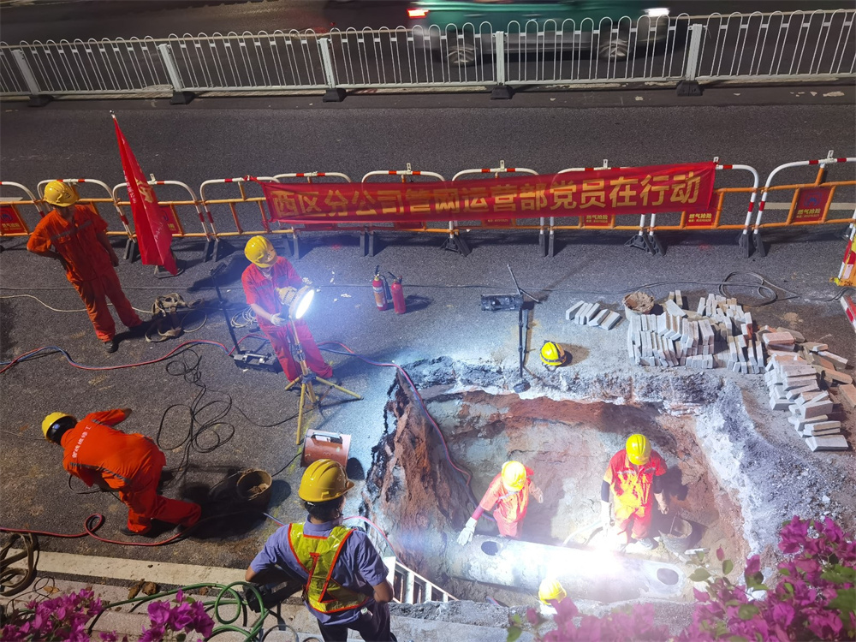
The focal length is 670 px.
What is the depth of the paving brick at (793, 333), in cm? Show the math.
Endpoints: (779, 326), (804, 341)
Physical size ≈ 25.9 cm
Size in pixels = sqrt((804 - 779)^2 + (341 - 326)^2) = 29 px
Distance from the camera = focal length * physical size / size in pixels = 670 * 25.9 / 29 = 598.4 cm
